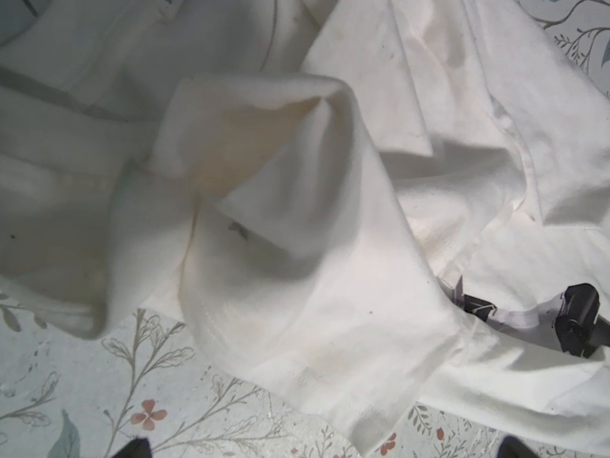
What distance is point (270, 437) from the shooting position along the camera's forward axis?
0.607 ft

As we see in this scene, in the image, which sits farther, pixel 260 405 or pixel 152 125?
pixel 260 405

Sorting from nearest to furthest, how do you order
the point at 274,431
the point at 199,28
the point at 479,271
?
the point at 199,28, the point at 274,431, the point at 479,271

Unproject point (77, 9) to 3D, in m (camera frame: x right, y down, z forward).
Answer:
(-0.088, -0.079, 0.148)

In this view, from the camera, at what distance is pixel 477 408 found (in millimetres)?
237

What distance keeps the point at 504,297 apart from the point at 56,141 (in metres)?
0.277

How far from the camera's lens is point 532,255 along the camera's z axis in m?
0.260

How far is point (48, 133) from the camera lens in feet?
0.477

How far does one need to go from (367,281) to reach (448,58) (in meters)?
0.148

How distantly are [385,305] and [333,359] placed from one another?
0.038 m

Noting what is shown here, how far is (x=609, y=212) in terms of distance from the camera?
0.257 m

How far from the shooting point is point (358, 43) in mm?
191

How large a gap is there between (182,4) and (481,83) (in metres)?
0.167

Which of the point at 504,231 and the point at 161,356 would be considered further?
the point at 504,231

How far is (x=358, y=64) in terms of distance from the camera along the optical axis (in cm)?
19.3

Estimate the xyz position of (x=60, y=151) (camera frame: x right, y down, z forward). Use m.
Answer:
(-0.096, -0.028, 0.147)

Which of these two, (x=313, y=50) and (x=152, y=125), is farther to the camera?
(x=313, y=50)

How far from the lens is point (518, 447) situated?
8.0 cm

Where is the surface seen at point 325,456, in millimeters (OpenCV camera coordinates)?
(13, 127, 199)

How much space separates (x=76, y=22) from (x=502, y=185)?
0.732 ft

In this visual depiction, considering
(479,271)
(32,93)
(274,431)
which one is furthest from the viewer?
(479,271)

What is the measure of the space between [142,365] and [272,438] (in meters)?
0.079

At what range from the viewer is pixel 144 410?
0.161m
